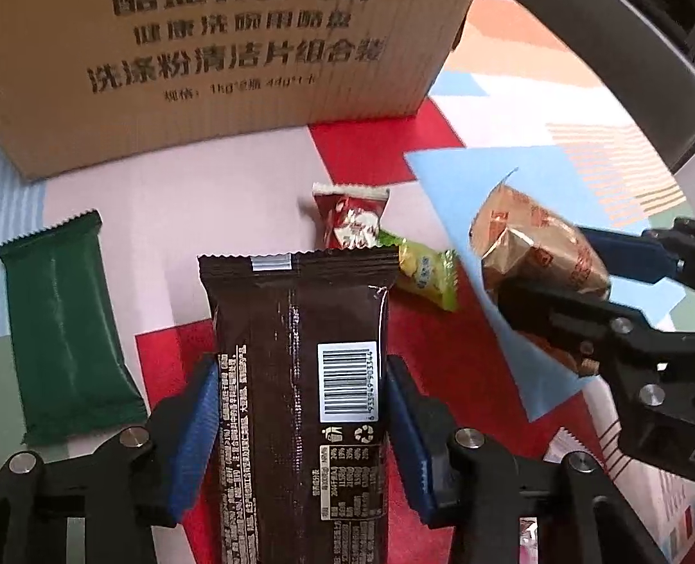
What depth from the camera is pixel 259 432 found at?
0.107 meters

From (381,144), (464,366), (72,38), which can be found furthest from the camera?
(381,144)

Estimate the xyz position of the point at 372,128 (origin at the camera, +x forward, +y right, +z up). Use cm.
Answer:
(21.8, 1.6, 8.9)

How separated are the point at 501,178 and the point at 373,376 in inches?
6.75

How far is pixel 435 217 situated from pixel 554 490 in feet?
0.499

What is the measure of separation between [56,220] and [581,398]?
0.275 metres

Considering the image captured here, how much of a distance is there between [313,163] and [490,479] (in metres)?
0.168

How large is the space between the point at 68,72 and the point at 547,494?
202 millimetres

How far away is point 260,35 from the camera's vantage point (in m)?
0.137

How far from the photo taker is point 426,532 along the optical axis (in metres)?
0.132

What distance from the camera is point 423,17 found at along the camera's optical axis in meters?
0.155

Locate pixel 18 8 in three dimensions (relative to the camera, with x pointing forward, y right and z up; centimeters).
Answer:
(7.3, -10.9, 9.4)

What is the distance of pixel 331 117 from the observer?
0.668ft

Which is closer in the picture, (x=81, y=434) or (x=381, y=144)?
(x=81, y=434)

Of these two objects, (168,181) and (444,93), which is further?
(444,93)

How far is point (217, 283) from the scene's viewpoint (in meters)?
0.119

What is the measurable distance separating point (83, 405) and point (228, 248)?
0.089 metres

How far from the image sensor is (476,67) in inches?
11.39

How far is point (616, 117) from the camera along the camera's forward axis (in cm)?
33.9

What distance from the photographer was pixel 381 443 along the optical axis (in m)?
0.109

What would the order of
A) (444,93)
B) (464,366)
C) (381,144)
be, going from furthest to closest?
1. (444,93)
2. (381,144)
3. (464,366)

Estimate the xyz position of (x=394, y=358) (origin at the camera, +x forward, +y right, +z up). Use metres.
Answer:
(0.118, 0.015, -0.023)

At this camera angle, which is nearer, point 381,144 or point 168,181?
point 168,181
